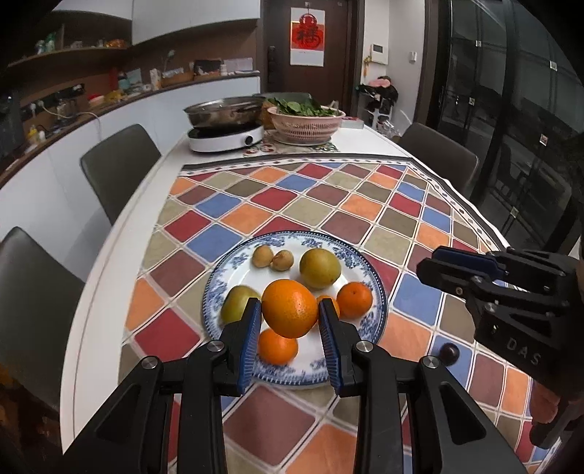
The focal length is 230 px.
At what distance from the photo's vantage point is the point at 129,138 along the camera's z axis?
0.598m

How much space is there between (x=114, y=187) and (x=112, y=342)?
1.846ft

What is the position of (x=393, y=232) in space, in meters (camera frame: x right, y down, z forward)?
(0.179, -0.027, 0.358)

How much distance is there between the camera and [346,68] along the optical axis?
5.471 ft

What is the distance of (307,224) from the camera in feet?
1.207

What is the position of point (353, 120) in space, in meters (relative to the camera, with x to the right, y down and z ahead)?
(0.285, -0.564, 0.850)

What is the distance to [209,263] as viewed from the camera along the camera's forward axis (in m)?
0.305

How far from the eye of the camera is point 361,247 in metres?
0.331

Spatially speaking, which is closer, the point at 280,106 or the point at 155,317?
the point at 155,317

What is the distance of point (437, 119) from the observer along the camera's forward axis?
1310 mm

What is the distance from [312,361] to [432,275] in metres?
0.143

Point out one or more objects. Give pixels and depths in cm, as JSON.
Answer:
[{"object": "blue-patterned plate", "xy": [218, 276], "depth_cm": 27.4}]

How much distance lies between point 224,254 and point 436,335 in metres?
0.311

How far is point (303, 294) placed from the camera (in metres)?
0.115

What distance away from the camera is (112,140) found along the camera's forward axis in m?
0.524

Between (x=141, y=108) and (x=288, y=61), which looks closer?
(x=141, y=108)

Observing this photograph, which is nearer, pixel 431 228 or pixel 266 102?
pixel 431 228

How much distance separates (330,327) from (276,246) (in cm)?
23.0
